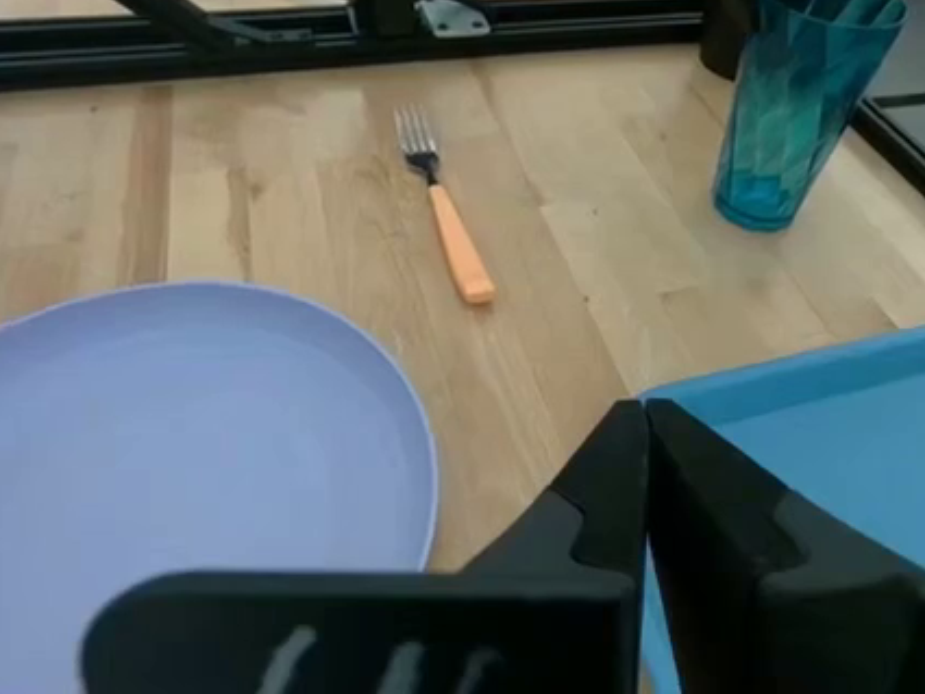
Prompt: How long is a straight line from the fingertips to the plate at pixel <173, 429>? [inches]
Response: 11.8in

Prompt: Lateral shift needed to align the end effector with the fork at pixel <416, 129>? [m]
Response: 0.123m to the left

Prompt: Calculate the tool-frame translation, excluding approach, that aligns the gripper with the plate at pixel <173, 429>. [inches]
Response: 7.8in to the left, 4.5in down

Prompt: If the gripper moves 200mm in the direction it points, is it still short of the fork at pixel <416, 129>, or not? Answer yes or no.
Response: yes

